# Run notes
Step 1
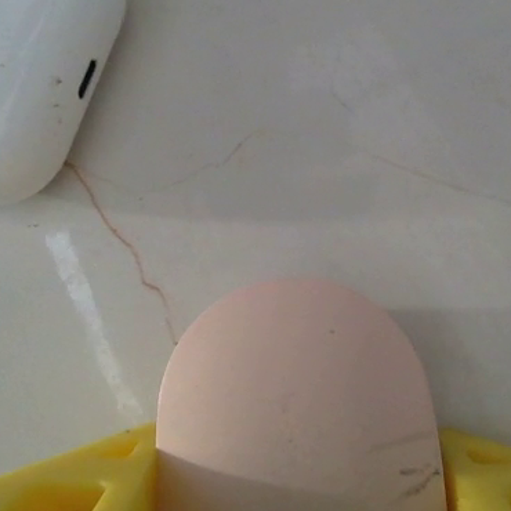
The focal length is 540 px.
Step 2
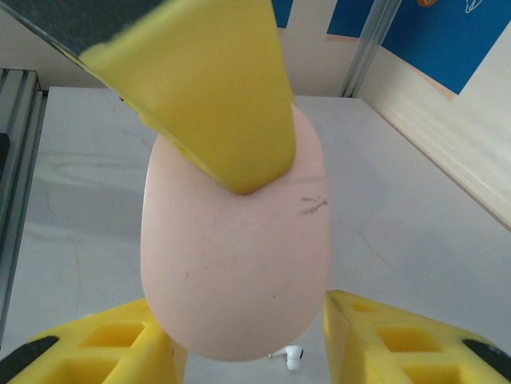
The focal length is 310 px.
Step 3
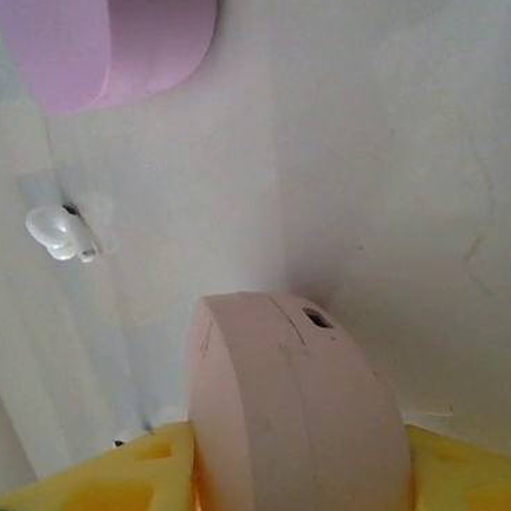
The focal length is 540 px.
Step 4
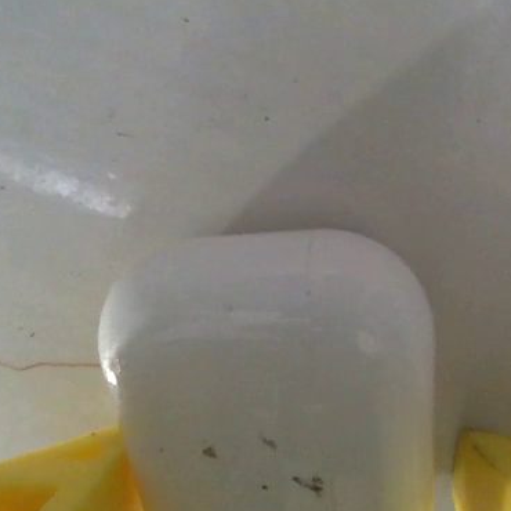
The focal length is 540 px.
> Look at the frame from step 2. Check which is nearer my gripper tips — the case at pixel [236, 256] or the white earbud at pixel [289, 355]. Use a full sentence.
Looking at the case at pixel [236, 256] and the white earbud at pixel [289, 355], the one closer to the robot's fingers is the case.
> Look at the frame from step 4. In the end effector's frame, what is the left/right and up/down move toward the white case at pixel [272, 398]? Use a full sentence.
To center the white case at pixel [272, 398] on the tool axis, the gripper moves 0.004m left and 0.028m up.
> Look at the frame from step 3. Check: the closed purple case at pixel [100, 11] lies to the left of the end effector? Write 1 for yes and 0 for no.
1
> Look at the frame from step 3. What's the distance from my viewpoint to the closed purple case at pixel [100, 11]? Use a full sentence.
In camera coordinates, the closed purple case at pixel [100, 11] has a depth of 0.083m.
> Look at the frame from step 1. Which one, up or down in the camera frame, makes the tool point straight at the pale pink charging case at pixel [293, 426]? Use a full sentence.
In the gripper's camera frame, the direction toward the pale pink charging case at pixel [293, 426] is up.
